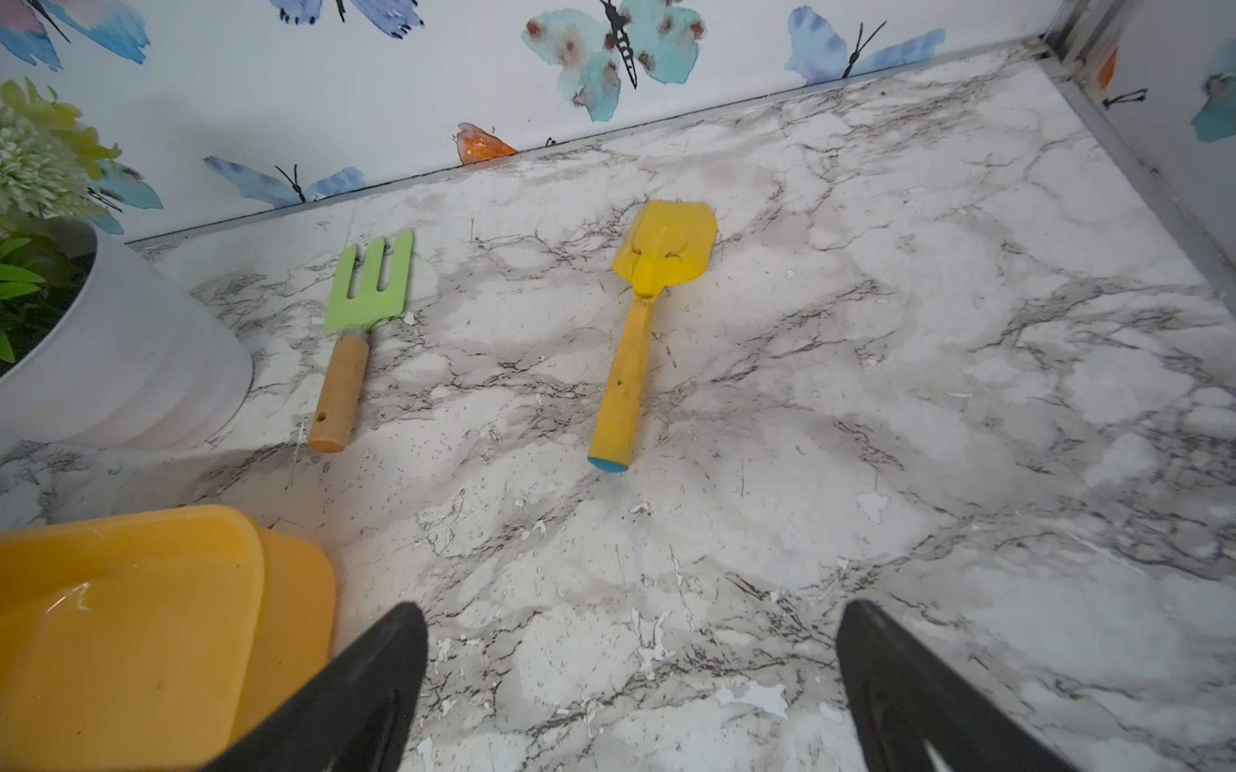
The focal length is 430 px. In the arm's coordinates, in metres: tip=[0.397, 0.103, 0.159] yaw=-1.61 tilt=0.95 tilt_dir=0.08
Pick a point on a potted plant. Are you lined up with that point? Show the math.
Potted plant: pixel (126, 368)
Going straight down, the gripper lands at: (668, 626)
Gap right in the image ≈ -0.329 m
Gap up in the image ≈ 0.130 m
Image right, in the arm's axes = (cos(yaw), sin(yaw)) = (cos(-1.61), sin(-1.61)) = (-0.039, -0.999)
Image up, in the arm's axes = (-sin(yaw), cos(yaw)) = (0.999, -0.039)
Move = gap right × image right + gap up × image up = -0.329 × (-0.039, -0.999) + 0.130 × (0.999, -0.039) = (0.143, 0.324) m
New position = tip + move = (0.397, 0.103) + (0.143, 0.324) = (0.540, 0.427) m
Length of the move = √(0.143² + 0.324²) = 0.354 m
Lined up (within 0.02 m)? 0.354 ≥ 0.02, so no
